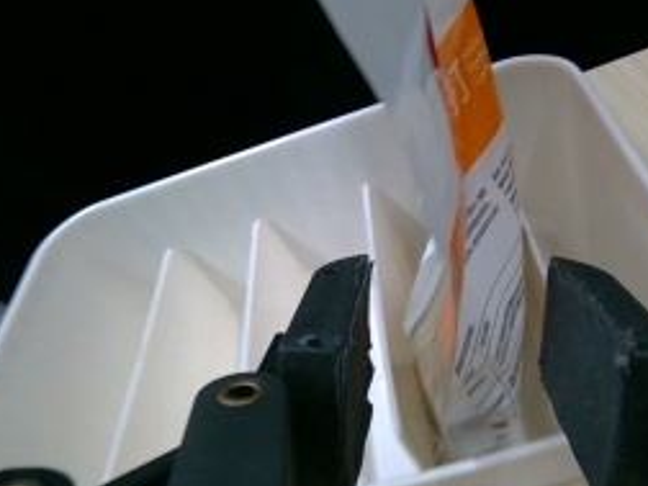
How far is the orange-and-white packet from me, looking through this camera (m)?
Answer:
It's 0.164 m away.
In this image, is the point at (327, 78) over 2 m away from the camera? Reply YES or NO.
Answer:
NO.
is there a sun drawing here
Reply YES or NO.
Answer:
NO.
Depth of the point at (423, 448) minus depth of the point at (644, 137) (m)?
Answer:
Just about -0.120 m.
